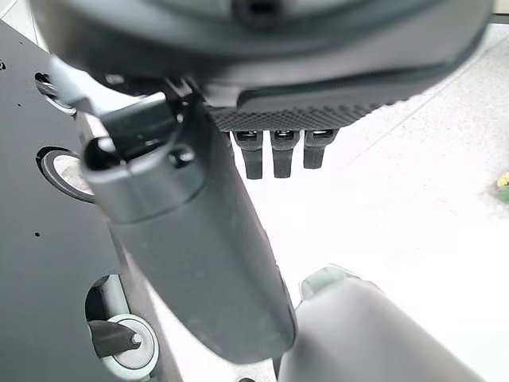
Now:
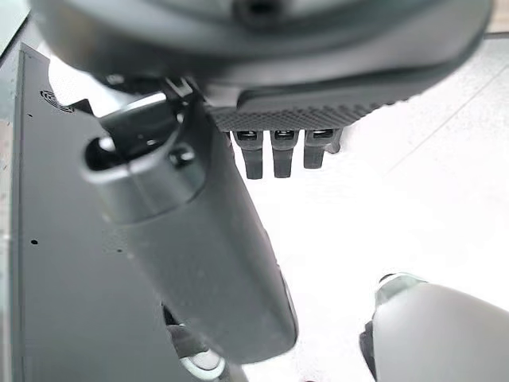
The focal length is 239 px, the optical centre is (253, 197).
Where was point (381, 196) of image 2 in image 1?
[333, 192]
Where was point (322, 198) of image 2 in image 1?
[276, 190]
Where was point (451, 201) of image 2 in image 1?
[399, 202]
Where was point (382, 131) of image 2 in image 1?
hidden
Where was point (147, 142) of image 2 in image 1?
on the gripper
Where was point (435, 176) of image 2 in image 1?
[386, 175]
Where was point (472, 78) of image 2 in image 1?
hidden
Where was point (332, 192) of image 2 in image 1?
[286, 185]
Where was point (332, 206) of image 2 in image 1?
[284, 199]
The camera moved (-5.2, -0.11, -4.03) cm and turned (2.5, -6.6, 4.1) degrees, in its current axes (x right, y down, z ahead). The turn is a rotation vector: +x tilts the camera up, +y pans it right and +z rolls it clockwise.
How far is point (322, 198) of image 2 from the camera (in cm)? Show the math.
In image 1: (276, 190)
Lens distortion: small
With the camera's turn undone = (276, 190) rotated by (-2.5, 6.6, -4.1) degrees = (304, 198)
Shift in x = 304 − 322 = -18 px
Pixels from centre = 304 − 253 = 51 px
Depth = (focal length × move right − pixels from centre × move ahead) / shift = (239 × (-5.2) − 51 × (-4.03)) / (-18) = (-1242.8 − (-205.53)) / (-18) = -1037.27 / (-18) = 57.6 cm
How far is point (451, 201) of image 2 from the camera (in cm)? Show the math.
In image 1: (399, 202)
Lens distortion: small
With the camera's turn undone = (399, 202) rotated by (-2.5, 6.6, -4.1) degrees = (440, 201)
Shift in x = 440 − 451 = -11 px
Pixels from centre = 440 − 253 = 187 px
Depth = (focal length × move right − pixels from centre × move ahead) / shift = (239 × (-5.2) − 187 × (-4.03)) / (-11) = (-1242.8 − (-753.61)) / (-11) = -489.19 / (-11) = 44.5 cm
